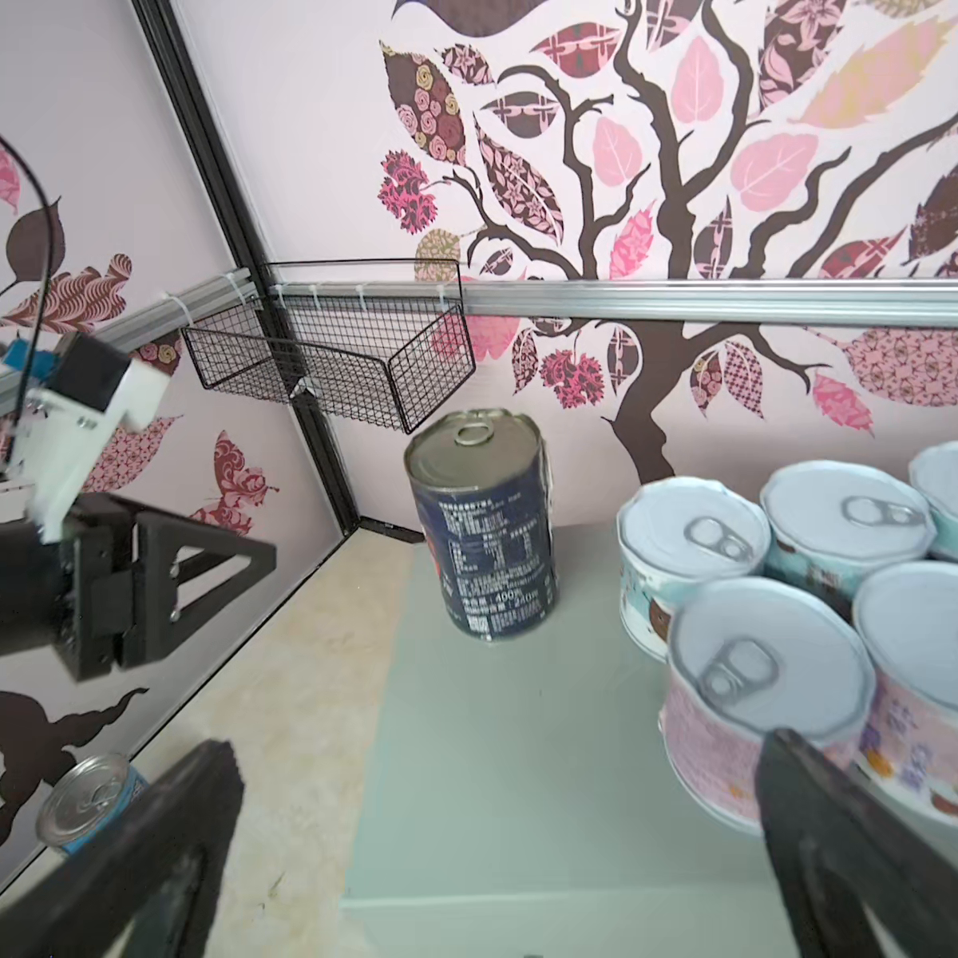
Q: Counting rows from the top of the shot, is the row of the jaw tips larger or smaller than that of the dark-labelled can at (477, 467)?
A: larger
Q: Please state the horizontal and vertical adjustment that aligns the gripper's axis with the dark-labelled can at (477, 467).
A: left by 0.006 m / down by 0.041 m
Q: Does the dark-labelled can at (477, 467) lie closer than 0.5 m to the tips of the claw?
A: yep
